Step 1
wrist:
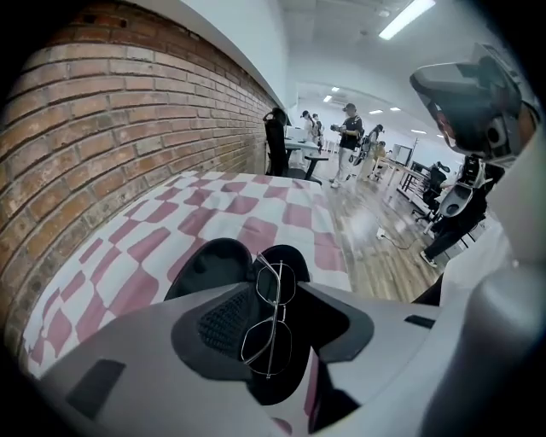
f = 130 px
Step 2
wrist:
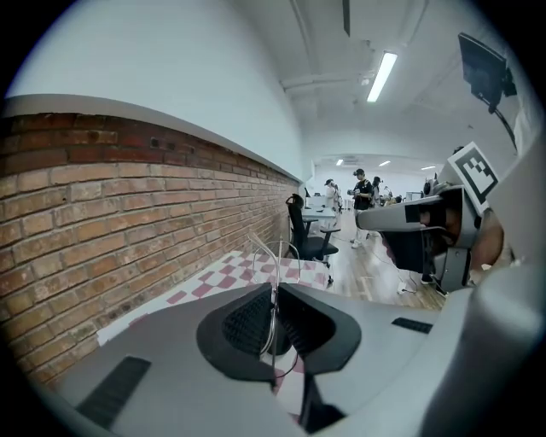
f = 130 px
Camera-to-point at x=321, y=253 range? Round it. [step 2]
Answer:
1.4 m
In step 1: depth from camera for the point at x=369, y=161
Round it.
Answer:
2.7 m
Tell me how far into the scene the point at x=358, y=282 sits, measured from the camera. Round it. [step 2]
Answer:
1.4 m
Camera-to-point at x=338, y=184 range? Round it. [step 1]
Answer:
2.4 m
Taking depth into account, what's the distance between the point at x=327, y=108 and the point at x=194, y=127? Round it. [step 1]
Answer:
5.8 m
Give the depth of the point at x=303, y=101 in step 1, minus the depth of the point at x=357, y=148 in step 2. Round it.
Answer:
1.4 m
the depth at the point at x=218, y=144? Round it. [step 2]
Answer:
0.6 m
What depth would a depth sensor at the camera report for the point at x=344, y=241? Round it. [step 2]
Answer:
2.7 m
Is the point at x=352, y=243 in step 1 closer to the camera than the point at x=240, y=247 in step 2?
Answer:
no
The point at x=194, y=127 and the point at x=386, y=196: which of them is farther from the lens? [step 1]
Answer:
the point at x=386, y=196
